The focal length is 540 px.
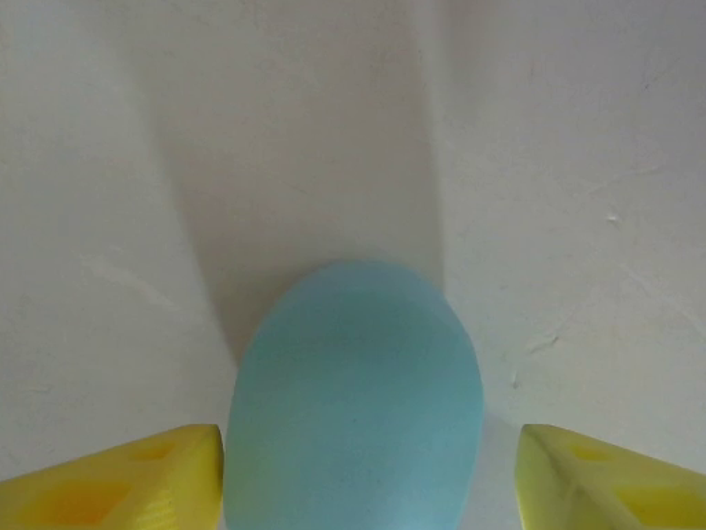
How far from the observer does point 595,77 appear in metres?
0.092

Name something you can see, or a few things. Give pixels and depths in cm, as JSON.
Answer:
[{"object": "blue charging case", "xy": [354, 410], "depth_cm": 8.3}]

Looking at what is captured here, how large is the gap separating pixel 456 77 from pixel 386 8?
17 mm

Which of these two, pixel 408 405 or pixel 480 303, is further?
pixel 480 303

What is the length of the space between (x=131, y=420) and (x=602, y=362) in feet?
0.321

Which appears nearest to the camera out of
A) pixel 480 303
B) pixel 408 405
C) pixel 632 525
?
pixel 632 525

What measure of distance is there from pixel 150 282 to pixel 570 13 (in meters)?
0.091

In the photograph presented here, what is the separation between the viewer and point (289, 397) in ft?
0.276

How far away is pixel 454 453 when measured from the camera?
8.6 cm

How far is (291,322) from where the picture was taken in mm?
85

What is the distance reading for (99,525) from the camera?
62mm

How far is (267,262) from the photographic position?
0.343ft

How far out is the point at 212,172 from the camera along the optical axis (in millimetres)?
101

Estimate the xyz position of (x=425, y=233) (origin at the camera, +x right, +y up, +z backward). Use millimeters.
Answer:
(14, 6, -101)

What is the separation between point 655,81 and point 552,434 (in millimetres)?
62

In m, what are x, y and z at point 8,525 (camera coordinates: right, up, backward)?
(-0.039, -0.030, -0.062)

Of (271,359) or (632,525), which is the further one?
(271,359)

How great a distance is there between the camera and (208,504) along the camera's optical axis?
0.088 m
